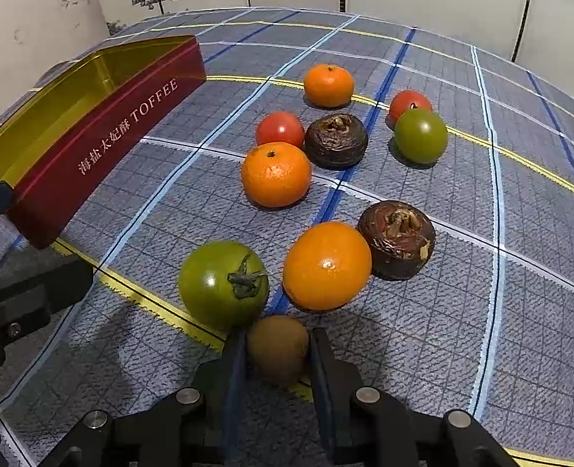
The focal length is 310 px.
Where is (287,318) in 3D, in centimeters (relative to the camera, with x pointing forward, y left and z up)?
(11.1, 0.0, -3.1)

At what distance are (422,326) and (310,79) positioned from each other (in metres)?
0.189

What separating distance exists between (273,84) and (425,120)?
0.152 metres

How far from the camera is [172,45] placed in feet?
0.851

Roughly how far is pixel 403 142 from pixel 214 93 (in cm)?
17.7

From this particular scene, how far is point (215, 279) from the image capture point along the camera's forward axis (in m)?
0.109

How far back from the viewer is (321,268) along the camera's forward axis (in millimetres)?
114

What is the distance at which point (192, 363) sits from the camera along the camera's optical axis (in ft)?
0.388

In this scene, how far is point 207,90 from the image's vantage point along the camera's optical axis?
0.264 m

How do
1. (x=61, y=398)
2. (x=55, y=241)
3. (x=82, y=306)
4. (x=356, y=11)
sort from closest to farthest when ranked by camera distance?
(x=61, y=398) → (x=82, y=306) → (x=55, y=241) → (x=356, y=11)

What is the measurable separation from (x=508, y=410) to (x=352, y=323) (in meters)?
0.089

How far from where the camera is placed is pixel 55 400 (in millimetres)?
102

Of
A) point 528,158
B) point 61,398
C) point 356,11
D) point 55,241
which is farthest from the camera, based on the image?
point 356,11

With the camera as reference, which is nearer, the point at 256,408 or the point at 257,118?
the point at 256,408

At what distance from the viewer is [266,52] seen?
316 mm

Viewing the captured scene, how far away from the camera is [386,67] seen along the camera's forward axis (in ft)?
0.933

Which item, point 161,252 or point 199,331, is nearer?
point 199,331

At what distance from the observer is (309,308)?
0.121m

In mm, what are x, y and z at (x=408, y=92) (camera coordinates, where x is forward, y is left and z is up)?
(196, -89, 104)

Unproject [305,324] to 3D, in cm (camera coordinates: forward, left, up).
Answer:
(12.8, -0.8, -3.9)

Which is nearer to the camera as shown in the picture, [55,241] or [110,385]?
[110,385]

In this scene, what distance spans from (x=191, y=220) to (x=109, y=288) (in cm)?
5.9

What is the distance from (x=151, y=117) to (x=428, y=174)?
0.708ft
